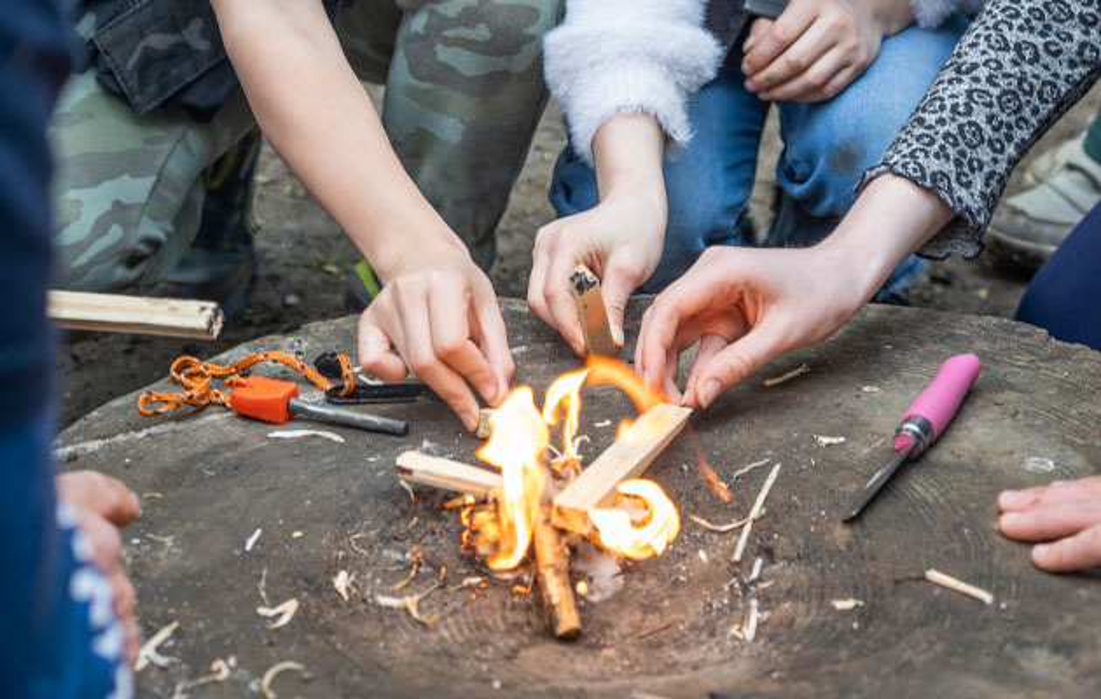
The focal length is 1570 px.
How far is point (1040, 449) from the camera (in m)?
0.916
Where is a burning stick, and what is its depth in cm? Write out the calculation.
Position in the image: (617, 465)
Endpoints: (554, 525), (687, 408)
Size in pixels = sqrt((687 - 554)^2 + (525 - 408)^2) = 177 px
Real size: about 10.1 cm
Depth = focal length * real size / size in pixels = 1570 * 10.1 / 177 = 89.6 cm
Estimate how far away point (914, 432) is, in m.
0.903
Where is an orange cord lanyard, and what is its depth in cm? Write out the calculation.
Position in the image: (231, 373)
Endpoints: (138, 397), (350, 362)
Size in pixels = sqrt((350 - 138)^2 + (397 - 362)^2) = 215 px
Real size: about 13.4 cm
Depth = focal length * real size / size in pixels = 1570 * 13.4 / 215 = 97.9 cm
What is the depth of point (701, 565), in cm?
88.2
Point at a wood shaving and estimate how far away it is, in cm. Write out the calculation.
Position in the image: (755, 512)
Endpoints: (734, 561), (778, 463)
Size in pixels = sqrt((778 - 734)^2 + (561 - 463)^2) = 107 px
Real size: about 6.0 cm
Depth = focal length * real size / size in pixels = 1570 * 6.0 / 107 = 88.0 cm
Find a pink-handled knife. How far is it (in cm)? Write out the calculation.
Position in the image: (925, 422)
Endpoints: (846, 521), (974, 355)
Size in pixels = sqrt((974 - 846)^2 + (521 - 355)^2) = 210 px
Real size: about 12.3 cm
Depth = focal length * real size / size in pixels = 1570 * 12.3 / 210 = 92.0 cm
